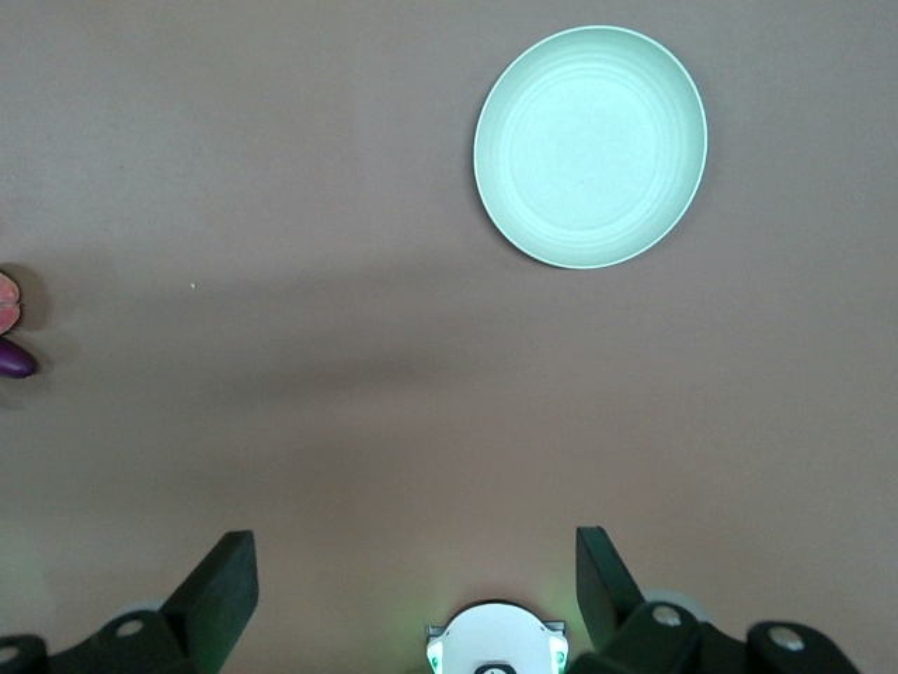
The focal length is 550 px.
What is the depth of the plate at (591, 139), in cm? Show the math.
Physical span ≈ 22.8 cm
Edge pixels: (503, 234), (677, 60)
Span in the image = √((677 − 503)² + (234 − 60)²) = 246 px
Depth = focal length × physical span / span in the image = 550 × 22.8 / 246 = 51.0 cm
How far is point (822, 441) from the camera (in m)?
0.623
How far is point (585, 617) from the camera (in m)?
0.138
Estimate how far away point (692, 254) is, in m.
0.569
